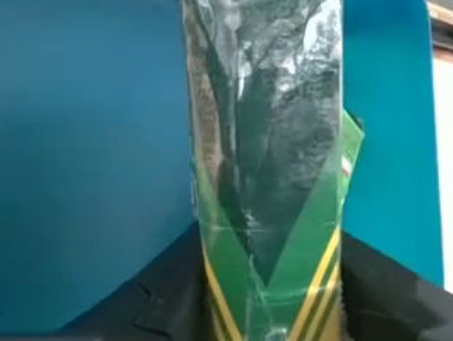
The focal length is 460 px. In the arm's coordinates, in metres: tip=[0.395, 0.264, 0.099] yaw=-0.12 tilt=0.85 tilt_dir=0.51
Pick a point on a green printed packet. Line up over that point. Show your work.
Green printed packet: pixel (265, 141)
Going straight down, the gripper lands at: (76, 227)
Offset right in the image ≈ -0.030 m, ignoring height (the point only appears right of the landing spot because of the viewpoint)
Offset up in the image ≈ 0.017 m
Image right, in the arm's axes = (cos(yaw), sin(yaw)) = (cos(-0.12), sin(-0.12)) = (0.993, -0.120)
Image up, in the arm's axes = (-sin(yaw), cos(yaw)) = (0.120, 0.993)
Move = offset right * image right + offset up * image up = -0.030 * (0.993, -0.120) + 0.017 * (0.120, 0.993) = (-0.028, 0.020) m
Goal = tip + move = (0.395, 0.264) + (-0.028, 0.020) = (0.367, 0.284) m
Distance to move = sqrt((-0.028)^2 + 0.020^2) = 0.034 m
Lined up already (within 0.02 m)? 0.034 >= 0.02, so no
